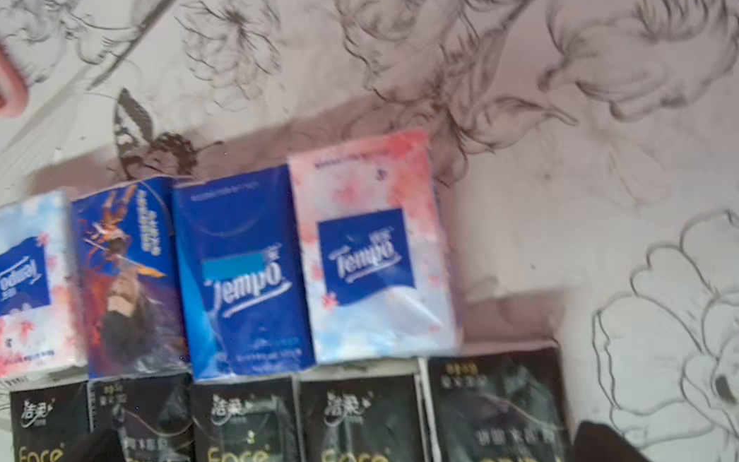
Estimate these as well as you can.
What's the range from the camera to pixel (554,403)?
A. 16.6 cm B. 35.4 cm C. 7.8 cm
A
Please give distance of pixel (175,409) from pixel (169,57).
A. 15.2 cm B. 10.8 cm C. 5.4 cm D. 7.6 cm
A
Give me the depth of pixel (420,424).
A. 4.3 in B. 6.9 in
B
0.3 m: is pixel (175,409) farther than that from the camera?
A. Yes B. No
B
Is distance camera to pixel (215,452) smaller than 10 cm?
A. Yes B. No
B
